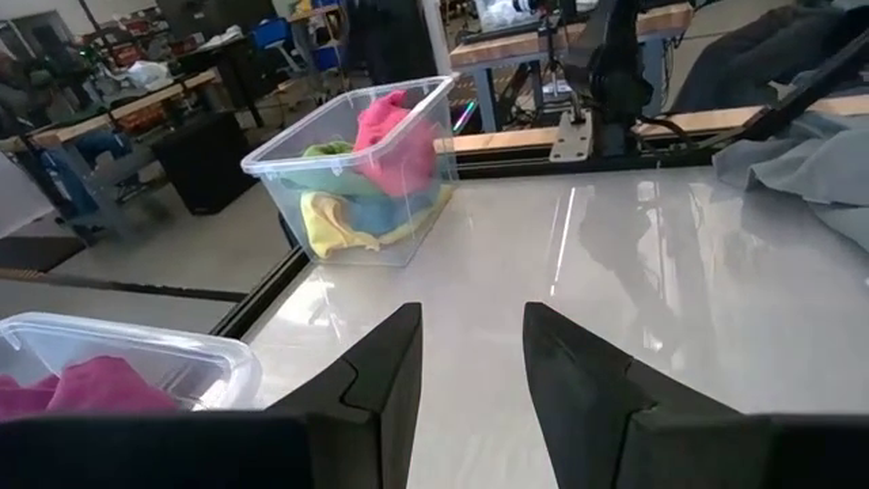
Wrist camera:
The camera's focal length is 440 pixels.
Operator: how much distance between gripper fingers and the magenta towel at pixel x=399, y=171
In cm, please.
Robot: The fingertips are 39.1 centimeters from the magenta towel at pixel x=399, y=171.
